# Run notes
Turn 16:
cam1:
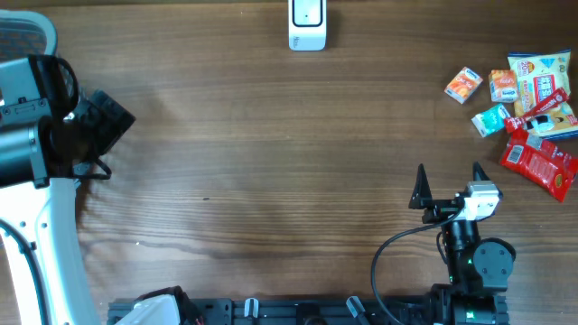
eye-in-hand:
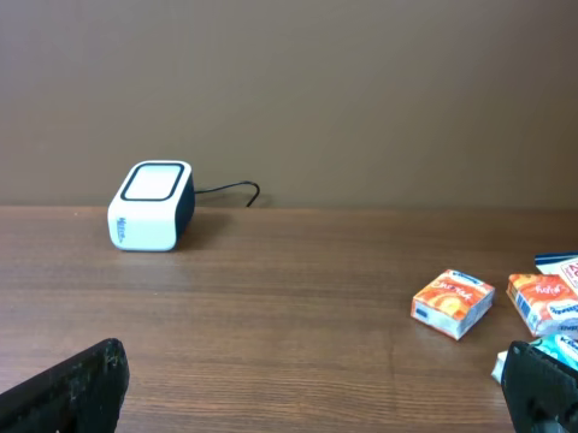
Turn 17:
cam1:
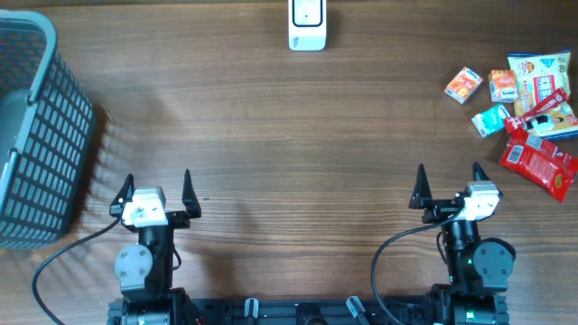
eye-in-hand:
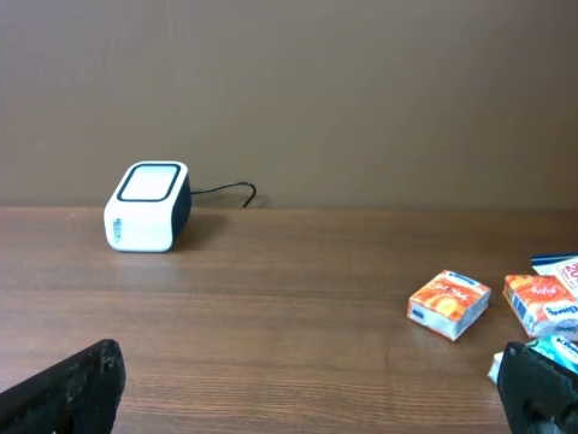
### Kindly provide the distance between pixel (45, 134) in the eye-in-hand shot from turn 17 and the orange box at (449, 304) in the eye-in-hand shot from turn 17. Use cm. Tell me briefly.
It comes to 64.1 centimeters.

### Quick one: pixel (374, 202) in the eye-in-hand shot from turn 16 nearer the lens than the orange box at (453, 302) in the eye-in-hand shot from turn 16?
no

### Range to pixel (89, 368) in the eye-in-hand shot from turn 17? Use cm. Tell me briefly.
Maybe 8.3 centimeters.

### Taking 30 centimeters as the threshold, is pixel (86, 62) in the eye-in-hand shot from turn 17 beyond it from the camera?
yes

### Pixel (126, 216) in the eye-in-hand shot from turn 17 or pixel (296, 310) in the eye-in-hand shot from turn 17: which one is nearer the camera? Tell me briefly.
Should be pixel (296, 310) in the eye-in-hand shot from turn 17.

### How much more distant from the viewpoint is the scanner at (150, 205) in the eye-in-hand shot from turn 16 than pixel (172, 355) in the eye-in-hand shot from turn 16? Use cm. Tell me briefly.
My estimate is 15.3 centimeters.

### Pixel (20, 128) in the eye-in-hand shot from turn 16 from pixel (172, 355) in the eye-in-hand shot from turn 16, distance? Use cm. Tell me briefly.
Approximately 50.3 centimeters.

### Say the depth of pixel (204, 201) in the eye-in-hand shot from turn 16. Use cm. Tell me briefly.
Maybe 66.2 centimeters.

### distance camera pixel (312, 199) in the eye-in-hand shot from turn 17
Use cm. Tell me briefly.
Looks like 64.1 centimeters.

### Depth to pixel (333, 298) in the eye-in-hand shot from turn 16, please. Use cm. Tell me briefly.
Somewhere near 41.9 centimeters.

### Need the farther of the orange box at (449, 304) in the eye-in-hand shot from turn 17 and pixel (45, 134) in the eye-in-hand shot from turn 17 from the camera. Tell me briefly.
My answer is pixel (45, 134) in the eye-in-hand shot from turn 17.

